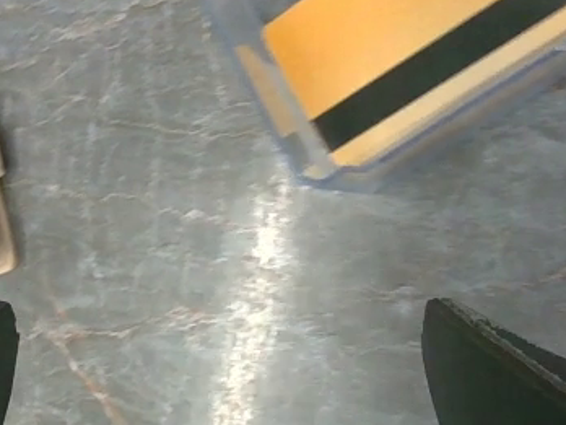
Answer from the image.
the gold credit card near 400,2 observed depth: 219mm
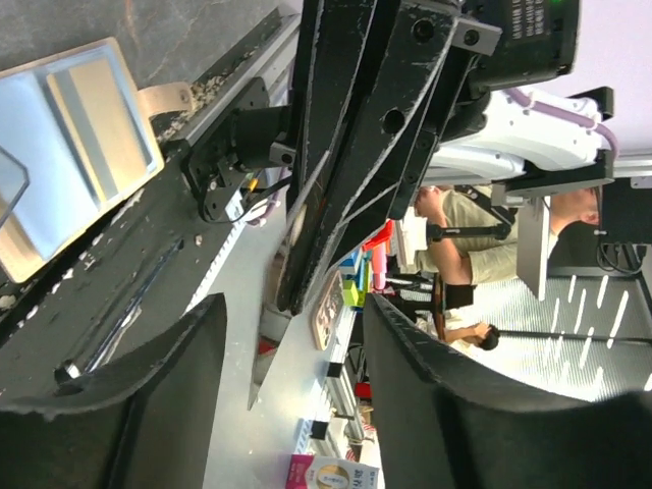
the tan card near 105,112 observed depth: 297mm
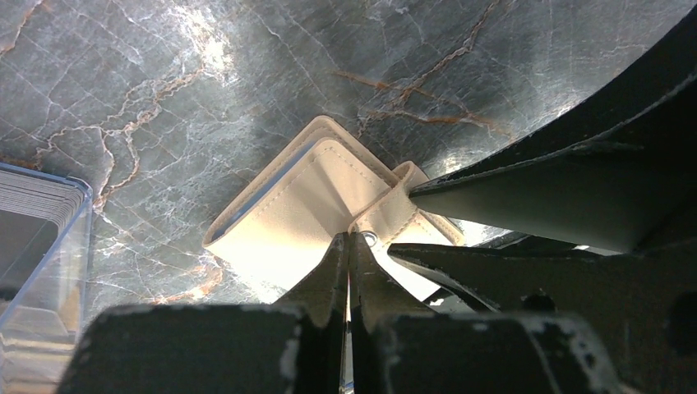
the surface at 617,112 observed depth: 75mm
